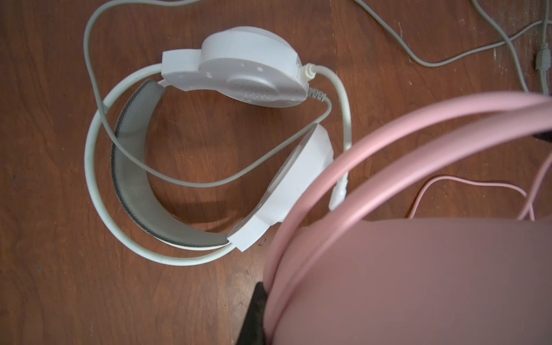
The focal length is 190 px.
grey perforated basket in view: Nope.
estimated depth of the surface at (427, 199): 27 cm.
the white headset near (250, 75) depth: 16 cm.
